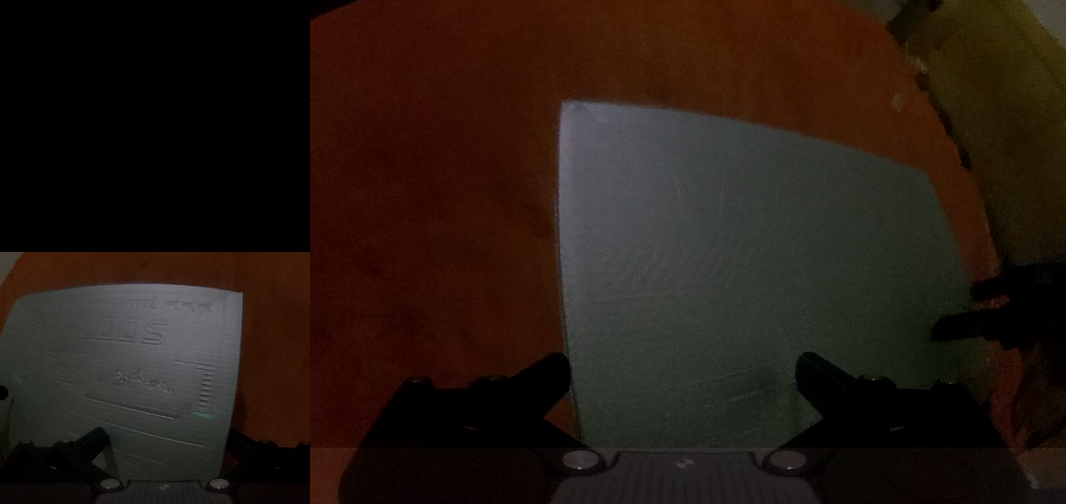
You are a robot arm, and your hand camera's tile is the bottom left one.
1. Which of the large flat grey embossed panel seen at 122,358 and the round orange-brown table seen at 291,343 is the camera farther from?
The round orange-brown table.
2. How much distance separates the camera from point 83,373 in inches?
5.5 in.
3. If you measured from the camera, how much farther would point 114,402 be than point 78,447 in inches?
1.5 in.
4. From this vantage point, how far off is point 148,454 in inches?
4.9 in.
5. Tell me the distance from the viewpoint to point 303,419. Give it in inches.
7.7 in.
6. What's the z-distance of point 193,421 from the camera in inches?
4.6 in.
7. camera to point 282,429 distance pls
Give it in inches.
8.1 in.
